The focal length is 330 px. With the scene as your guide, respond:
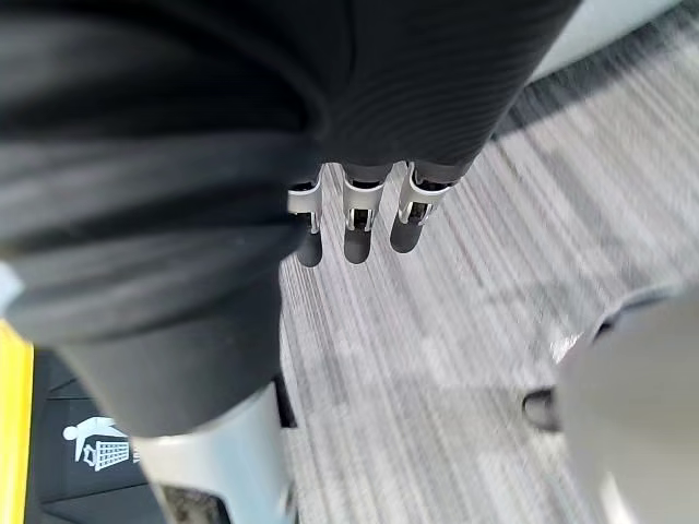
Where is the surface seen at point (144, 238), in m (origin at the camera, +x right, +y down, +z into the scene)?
(-0.027, -0.005, 0.045)

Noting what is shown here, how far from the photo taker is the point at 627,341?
0.159 meters

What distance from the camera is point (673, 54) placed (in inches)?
20.47

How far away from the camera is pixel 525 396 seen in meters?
0.500

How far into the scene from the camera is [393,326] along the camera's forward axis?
0.615m

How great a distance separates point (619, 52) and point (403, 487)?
825 mm

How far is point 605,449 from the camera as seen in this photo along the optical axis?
0.154 metres

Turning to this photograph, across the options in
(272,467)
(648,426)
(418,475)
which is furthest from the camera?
(418,475)

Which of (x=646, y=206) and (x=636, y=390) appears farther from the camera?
(x=646, y=206)

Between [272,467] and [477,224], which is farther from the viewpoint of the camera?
[477,224]

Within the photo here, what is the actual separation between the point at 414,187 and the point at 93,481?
0.525m

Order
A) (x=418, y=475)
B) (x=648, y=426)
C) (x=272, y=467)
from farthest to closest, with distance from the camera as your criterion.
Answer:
1. (x=418, y=475)
2. (x=648, y=426)
3. (x=272, y=467)

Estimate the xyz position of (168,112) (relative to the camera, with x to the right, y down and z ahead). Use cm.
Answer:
(-2.2, -2.1, 4.2)

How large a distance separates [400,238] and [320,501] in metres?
0.603

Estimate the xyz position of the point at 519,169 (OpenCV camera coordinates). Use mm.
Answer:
(321, -190, 590)

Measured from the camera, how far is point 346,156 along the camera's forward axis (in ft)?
0.260

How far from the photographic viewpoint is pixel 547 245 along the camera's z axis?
539 mm

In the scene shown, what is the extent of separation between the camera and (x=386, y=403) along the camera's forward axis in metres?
0.585

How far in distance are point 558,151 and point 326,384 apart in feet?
1.953

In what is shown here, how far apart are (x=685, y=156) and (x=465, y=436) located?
54.0 centimetres

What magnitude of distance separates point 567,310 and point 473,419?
0.223m

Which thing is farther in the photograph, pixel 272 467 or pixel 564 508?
pixel 564 508

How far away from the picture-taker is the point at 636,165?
511 millimetres
